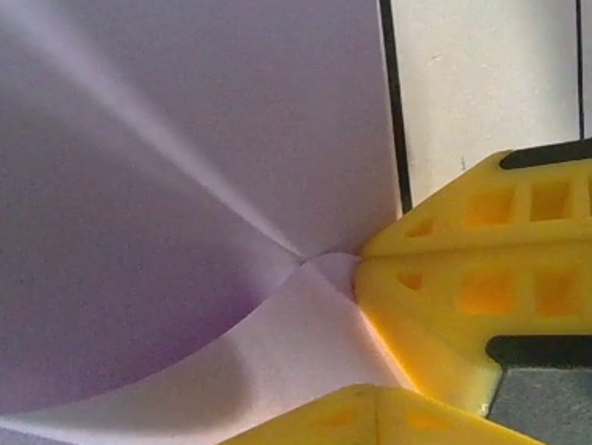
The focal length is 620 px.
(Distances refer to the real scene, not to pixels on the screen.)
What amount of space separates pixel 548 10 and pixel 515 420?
12.9 cm

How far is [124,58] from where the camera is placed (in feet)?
0.307

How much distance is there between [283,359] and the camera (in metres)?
0.123

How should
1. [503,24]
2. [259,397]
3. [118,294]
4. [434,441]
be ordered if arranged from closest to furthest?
[434,441], [118,294], [259,397], [503,24]

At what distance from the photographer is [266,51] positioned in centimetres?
11.1

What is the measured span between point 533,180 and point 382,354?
5.3 cm

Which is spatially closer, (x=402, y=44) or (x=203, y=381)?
(x=203, y=381)

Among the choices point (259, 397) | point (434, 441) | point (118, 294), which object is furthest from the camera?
point (259, 397)

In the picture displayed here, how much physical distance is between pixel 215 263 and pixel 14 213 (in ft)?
0.111

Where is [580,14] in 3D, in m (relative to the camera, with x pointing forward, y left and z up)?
(0.195, -0.095, 0.069)

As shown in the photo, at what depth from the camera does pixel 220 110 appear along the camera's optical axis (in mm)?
106

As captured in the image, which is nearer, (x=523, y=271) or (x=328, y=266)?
(x=523, y=271)

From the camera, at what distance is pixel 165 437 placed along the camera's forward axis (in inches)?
4.23

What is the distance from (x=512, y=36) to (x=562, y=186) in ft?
0.222

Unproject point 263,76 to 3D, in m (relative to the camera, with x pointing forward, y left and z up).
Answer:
(0.111, 0.006, 0.026)

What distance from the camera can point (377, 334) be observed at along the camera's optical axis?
0.140m

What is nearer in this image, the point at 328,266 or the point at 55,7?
the point at 55,7

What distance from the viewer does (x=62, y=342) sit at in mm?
94

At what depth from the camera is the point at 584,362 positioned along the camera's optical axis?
9.2 cm

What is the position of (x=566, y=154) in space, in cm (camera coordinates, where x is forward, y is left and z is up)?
(12.1, -5.5, 1.4)

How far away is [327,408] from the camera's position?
0.084 m

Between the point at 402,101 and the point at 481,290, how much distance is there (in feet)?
0.157

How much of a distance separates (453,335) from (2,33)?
81 millimetres
